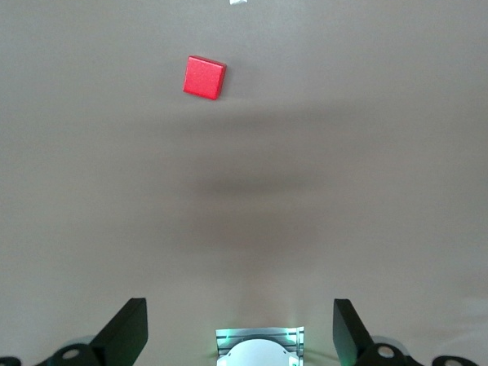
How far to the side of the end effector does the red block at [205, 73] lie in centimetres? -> 6.8 cm left
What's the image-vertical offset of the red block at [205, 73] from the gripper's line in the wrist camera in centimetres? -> 19.5 cm up
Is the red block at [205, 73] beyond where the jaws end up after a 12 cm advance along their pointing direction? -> Yes
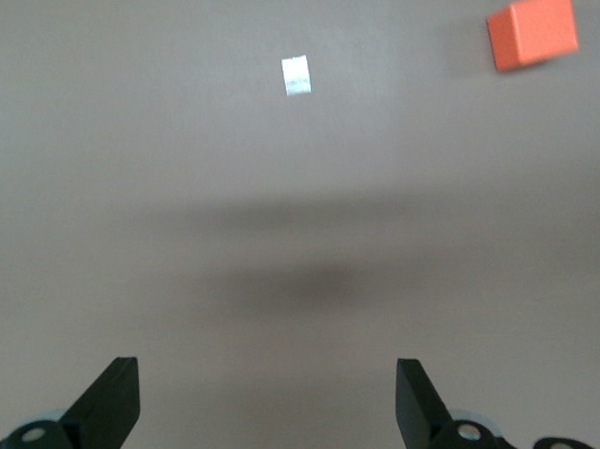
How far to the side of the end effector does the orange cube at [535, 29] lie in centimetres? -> 20.8 cm right
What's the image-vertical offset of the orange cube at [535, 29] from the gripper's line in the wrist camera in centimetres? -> 18.8 cm up
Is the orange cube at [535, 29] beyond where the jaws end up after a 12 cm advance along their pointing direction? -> Yes
